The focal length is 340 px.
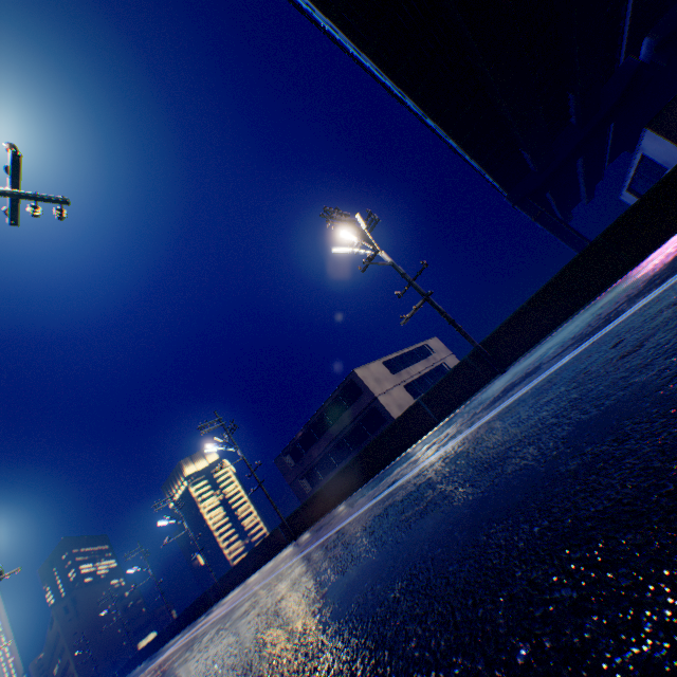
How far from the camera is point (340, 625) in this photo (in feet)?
7.30

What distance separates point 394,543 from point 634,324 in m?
3.28

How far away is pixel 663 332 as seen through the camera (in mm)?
2539

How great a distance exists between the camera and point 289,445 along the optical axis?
116 ft

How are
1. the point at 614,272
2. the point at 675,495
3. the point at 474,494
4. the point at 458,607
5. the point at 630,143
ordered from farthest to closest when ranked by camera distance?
the point at 630,143, the point at 614,272, the point at 474,494, the point at 458,607, the point at 675,495

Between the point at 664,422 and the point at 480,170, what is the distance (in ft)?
132

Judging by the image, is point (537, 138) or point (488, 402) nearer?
point (488, 402)

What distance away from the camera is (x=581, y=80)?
91.2ft

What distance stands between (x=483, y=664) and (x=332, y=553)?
4698 millimetres

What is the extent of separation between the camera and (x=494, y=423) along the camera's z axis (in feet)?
14.9

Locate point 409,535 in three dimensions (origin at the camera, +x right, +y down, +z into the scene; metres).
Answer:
(0.60, 1.66, 2.85)

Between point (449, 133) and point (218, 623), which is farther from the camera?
point (449, 133)

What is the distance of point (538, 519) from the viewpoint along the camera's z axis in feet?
5.00

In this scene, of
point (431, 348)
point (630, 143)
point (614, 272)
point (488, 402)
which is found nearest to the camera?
point (488, 402)

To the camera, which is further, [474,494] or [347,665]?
[474,494]

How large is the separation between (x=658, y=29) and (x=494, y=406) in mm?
49275

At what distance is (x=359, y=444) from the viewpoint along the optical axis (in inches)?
1214

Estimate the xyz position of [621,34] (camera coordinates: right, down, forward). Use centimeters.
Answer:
(2465, -2649, 2948)

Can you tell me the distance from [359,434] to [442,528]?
2922 cm

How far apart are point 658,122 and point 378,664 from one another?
80.6 feet

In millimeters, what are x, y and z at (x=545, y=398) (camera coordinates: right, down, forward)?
(2190, 633, 3584)

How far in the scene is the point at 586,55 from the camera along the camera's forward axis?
82.6ft

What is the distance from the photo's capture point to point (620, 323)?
4117 millimetres
